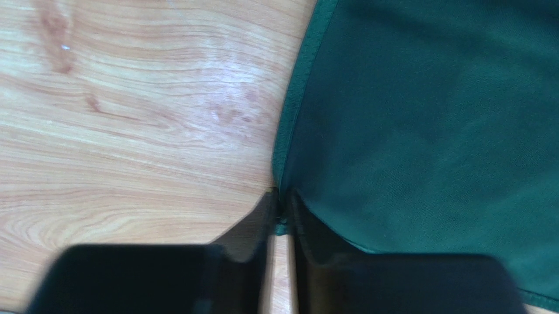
- Looking at this photo, what's the depth of the spot at pixel (474, 124)? In millimeters, please. Number only.
= 136
- Please report the distance between the lens and the spot at pixel (313, 46). In millimeters, please. Number only.
= 125
- Tell me: the spot at pixel (52, 239) or the spot at pixel (284, 134), which is nearer the camera?
= spot at pixel (284, 134)
